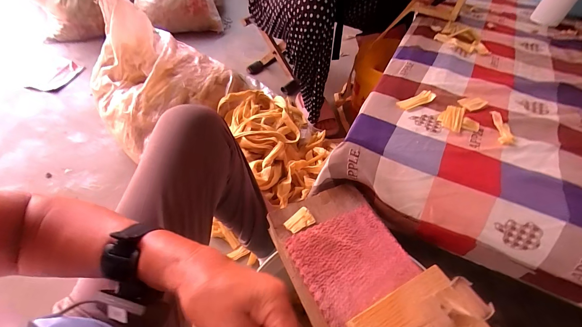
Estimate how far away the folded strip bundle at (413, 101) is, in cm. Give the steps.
Edges: (399, 108), (434, 93)
Physical span ~ 6.5 cm
Span in pixels = sqrt((434 - 399)**2 + (108 - 93)**2) = 38 px
Focal length ~ 280 px
Distance = focal length * physical span / span in pixels = 280 * 6.5 / 38 = 47.9 cm
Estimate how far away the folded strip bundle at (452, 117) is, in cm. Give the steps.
Edges: (457, 106), (451, 131)
Physical span ~ 4.2 cm
Span in pixels = sqrt((457 - 451)**2 + (131 - 106)**2) = 26 px
Distance = focal length * physical span / span in pixels = 280 * 4.2 / 26 = 45.2 cm
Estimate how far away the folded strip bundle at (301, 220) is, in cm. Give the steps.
Edges: (286, 229), (310, 212)
Physical span ~ 4.4 cm
Span in pixels = sqrt((310 - 286)**2 + (229 - 212)**2) = 29 px
Distance = focal length * physical span / span in pixels = 280 * 4.4 / 29 = 42.5 cm
